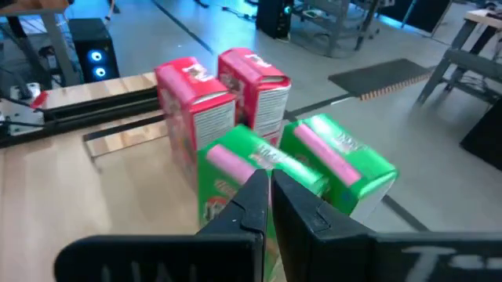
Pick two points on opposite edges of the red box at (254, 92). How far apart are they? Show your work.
True span ≈ 8.2 cm
Edges: (218, 67), (283, 113)
Span in the image = √((283 − 218)² + (113 − 67)²) = 80 px
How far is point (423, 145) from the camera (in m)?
1.993
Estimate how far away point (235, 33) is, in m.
3.444
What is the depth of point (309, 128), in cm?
18.0
